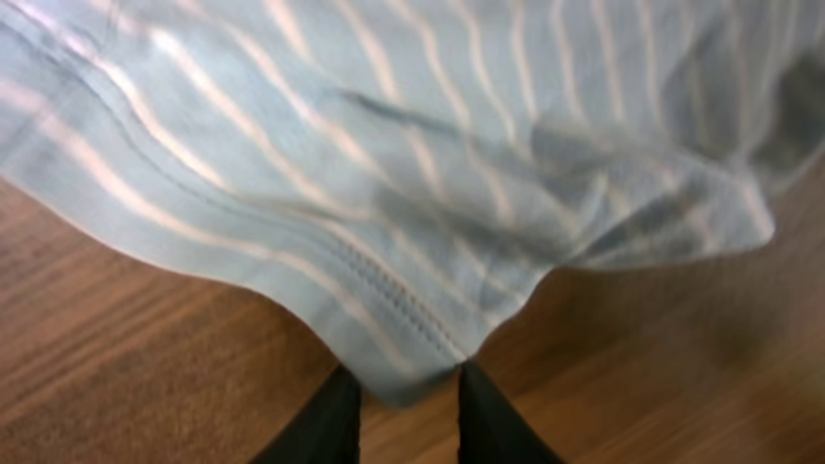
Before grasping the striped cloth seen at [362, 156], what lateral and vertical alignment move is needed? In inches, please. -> left: 0.4in and up: 1.9in
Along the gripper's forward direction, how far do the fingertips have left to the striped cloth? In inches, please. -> 0.5in
